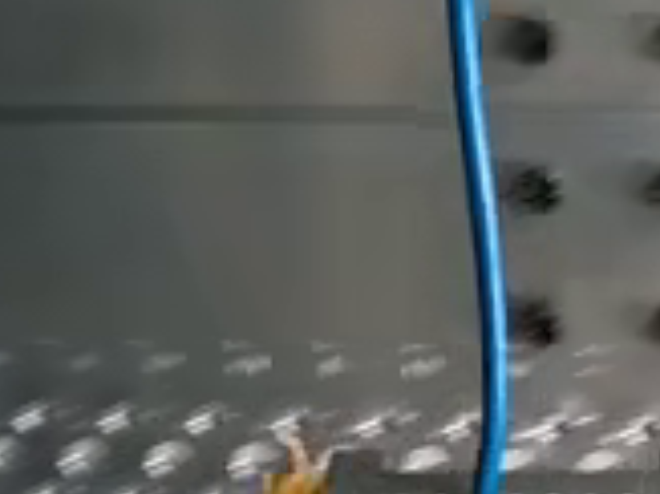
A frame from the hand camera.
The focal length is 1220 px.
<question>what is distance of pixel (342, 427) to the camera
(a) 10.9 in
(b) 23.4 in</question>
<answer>(a) 10.9 in</answer>
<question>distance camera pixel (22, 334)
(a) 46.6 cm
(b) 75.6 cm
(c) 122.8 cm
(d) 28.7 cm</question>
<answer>(d) 28.7 cm</answer>
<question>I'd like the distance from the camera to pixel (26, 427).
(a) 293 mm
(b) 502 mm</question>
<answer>(a) 293 mm</answer>
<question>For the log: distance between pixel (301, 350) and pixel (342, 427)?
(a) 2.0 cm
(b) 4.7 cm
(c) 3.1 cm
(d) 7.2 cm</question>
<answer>(a) 2.0 cm</answer>
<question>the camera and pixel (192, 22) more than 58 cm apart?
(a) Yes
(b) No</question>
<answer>(b) No</answer>
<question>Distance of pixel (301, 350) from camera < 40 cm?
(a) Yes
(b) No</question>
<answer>(a) Yes</answer>
